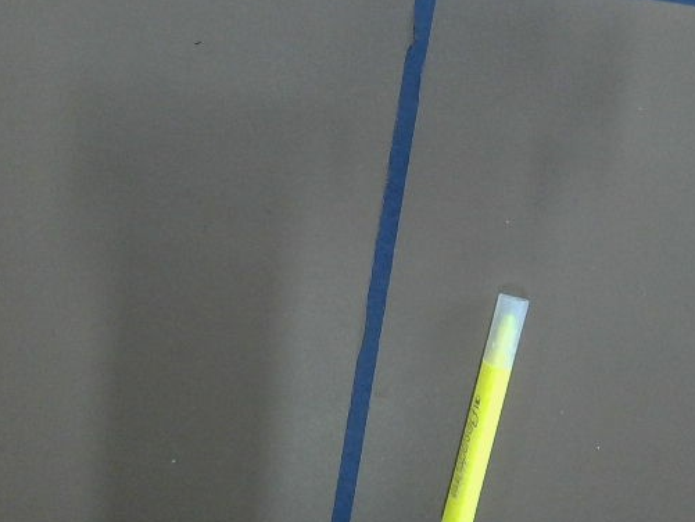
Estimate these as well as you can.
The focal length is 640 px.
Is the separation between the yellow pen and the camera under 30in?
yes
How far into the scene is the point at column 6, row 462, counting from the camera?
13.9in from the camera.
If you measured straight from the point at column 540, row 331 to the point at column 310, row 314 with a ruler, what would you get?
Just about 4.7in.
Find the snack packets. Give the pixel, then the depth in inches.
I'd need a view that shows the snack packets, and this one doesn't.
